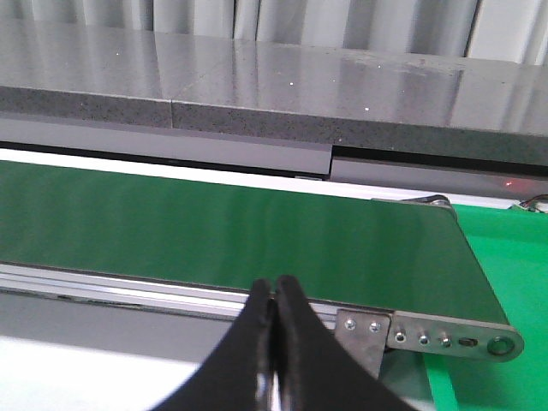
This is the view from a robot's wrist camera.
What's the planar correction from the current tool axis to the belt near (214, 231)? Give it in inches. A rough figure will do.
2 inches left / 3 inches down
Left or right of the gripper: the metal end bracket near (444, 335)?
right
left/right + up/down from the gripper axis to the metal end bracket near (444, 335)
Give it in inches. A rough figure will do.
4 inches right / 4 inches down
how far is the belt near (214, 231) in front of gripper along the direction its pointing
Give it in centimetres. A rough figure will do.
21 centimetres
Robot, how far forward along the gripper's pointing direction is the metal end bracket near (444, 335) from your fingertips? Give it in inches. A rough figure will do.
5 inches
